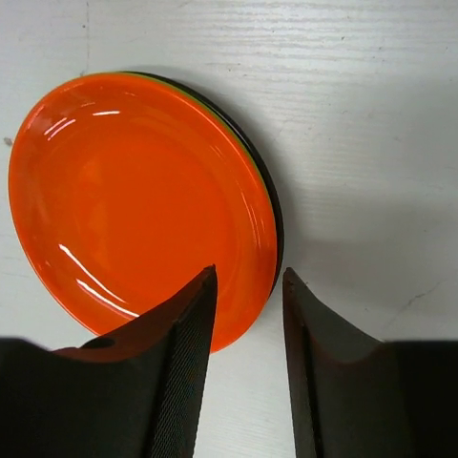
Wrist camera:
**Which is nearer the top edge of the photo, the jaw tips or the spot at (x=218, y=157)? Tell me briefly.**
The spot at (x=218, y=157) is nearer the top of the photo than the jaw tips.

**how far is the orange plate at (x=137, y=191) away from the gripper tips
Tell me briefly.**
3.5 inches in a straight line.

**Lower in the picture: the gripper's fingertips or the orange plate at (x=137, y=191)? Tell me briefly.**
The gripper's fingertips are lower in the picture.

